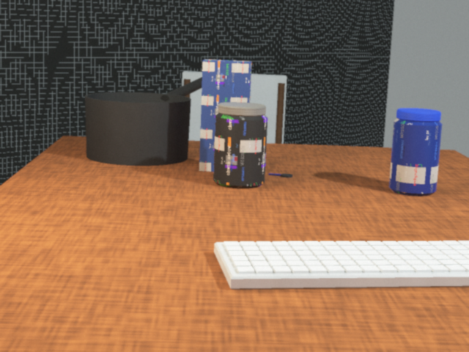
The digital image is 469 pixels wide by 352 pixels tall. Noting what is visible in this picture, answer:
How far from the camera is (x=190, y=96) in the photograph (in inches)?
129.48

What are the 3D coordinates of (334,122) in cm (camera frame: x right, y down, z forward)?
(75.3, -40.5, 611.9)

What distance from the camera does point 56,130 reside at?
4.452m

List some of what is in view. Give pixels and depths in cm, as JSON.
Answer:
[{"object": "pot", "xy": [139, 127], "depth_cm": 145.9}, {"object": "keyboard", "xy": [343, 264], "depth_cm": 86.5}]

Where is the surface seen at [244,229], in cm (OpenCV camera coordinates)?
(1.3, 7.0, 105.7)

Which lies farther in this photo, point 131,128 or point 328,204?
point 131,128

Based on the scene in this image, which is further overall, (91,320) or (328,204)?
(328,204)

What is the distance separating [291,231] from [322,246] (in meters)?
0.133

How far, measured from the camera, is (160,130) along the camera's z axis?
147.3 cm

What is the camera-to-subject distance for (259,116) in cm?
130.1

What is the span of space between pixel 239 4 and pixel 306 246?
4472 mm

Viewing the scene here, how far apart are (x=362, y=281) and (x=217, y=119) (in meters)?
0.537

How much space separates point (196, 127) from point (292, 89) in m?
2.522

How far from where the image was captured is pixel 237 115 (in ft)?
4.227

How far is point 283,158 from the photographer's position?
5.303 ft

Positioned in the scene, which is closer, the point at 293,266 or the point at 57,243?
the point at 293,266

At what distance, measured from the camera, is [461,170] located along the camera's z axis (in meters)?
1.566

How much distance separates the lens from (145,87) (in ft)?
15.844
